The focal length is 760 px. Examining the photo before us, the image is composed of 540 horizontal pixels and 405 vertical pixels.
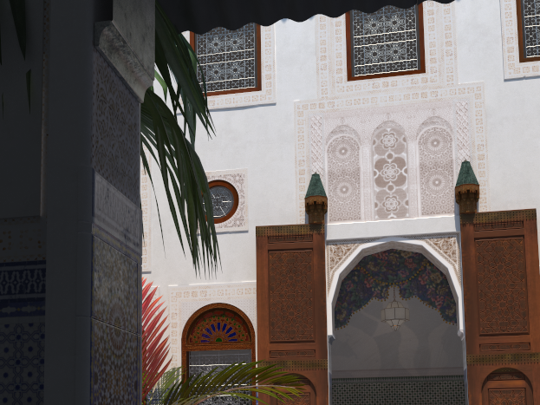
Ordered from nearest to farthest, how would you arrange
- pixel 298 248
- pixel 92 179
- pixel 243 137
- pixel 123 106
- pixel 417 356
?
pixel 92 179
pixel 123 106
pixel 298 248
pixel 243 137
pixel 417 356

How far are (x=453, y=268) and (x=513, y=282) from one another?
0.47m

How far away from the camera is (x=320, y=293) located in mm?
6227

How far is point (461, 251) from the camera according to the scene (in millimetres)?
6161

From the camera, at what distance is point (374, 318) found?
333 inches

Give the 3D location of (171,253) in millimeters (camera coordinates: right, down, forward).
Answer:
(-860, 442, 6625)

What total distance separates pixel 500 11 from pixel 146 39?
5.52 meters

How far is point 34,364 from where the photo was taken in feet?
5.50

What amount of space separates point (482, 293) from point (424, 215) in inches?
31.4

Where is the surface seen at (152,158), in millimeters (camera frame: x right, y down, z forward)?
(-1052, -383, 6918)

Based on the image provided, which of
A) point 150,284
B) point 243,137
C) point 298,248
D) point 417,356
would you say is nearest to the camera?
point 150,284

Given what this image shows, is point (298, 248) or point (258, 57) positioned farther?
point (258, 57)

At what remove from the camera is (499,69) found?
6.60 metres

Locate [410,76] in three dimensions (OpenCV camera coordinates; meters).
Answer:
(1.16, -1.02, 6.71)

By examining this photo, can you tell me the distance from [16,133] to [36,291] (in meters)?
0.39

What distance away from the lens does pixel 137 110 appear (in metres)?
1.80

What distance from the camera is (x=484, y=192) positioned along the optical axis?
631 cm

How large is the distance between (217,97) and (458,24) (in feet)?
6.92

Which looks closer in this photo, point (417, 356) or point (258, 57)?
point (258, 57)

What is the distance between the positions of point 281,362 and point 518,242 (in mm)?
2088

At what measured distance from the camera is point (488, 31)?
6.71 meters

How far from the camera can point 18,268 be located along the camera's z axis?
175 cm

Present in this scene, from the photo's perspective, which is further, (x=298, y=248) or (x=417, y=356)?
(x=417, y=356)
